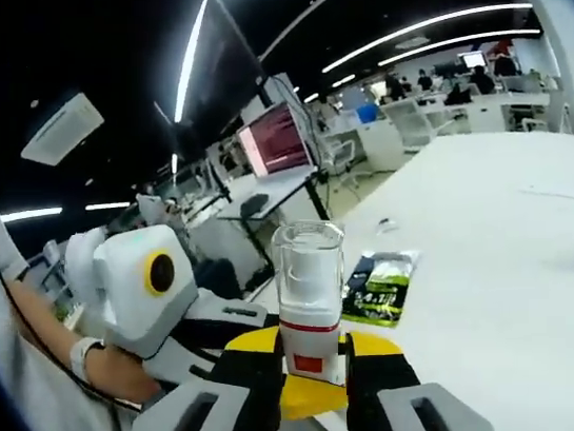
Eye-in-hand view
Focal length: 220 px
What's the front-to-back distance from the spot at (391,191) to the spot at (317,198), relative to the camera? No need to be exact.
The depth gap between the spot at (391,191) and the farther spot at (317,198) is 28 centimeters.
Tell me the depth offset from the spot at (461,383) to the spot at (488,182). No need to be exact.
How much farther the spot at (488,182) is than the spot at (461,383) from the camera: 26 centimeters.
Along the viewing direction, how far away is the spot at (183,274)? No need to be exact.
The spot at (183,274) sits 14 centimeters from the camera.
